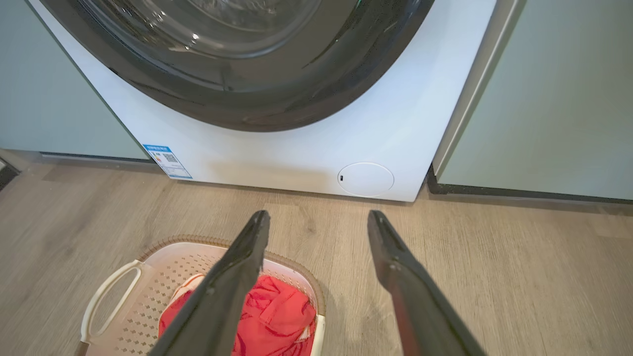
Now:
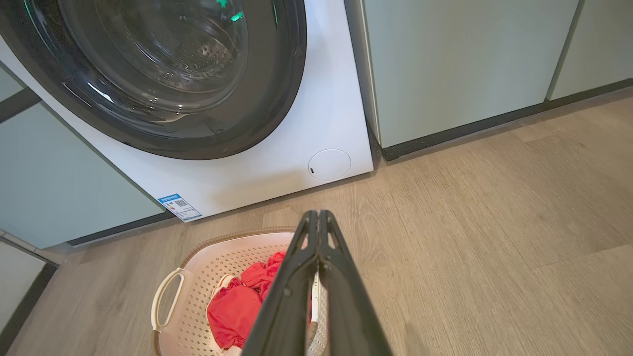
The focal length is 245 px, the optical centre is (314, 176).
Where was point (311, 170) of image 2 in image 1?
[341, 177]
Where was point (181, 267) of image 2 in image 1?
[141, 259]
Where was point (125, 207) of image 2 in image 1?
[103, 140]
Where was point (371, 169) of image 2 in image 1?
[412, 199]
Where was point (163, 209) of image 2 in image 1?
[147, 157]
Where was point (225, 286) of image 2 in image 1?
[193, 289]
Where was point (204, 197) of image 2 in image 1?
[201, 161]
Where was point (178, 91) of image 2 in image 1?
[203, 14]
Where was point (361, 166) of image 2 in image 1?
[402, 193]
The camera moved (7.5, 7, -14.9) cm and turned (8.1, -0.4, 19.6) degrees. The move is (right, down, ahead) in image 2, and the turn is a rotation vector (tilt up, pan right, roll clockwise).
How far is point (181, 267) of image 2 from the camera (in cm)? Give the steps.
Match in image 1: (141, 259)
Lens distortion: small
Corrected for the turn = (141, 259) rotated by (-8.1, 0.4, -19.6) degrees = (177, 357)
Disparity in y = 357 - 267 = 90 px
Pixels from centre = 357 - 176 = 181 px
Depth = (focal length * move down - pixels from centre * move ahead) / disparity = (245 * 7 - 181 * (-14.9)) / 90 = (1715 - (-2696.9)) / 90 = 4411.9 / 90 = 49.0 cm
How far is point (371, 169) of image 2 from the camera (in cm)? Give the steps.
Match in image 1: (412, 199)
Lens distortion: small
Corrected for the turn = (412, 199) rotated by (-8.1, 0.4, -19.6) degrees = (423, 199)
Disparity in x = 423 - 371 = 52 px
Pixels from centre = 423 - 314 = 109 px
Depth = (focal length * move right - pixels from centre * move ahead) / disparity = (245 * 7.5 - 109 * (-14.9)) / 52 = (1837.5 - (-1624.1)) / 52 = 3461.6 / 52 = 66.6 cm
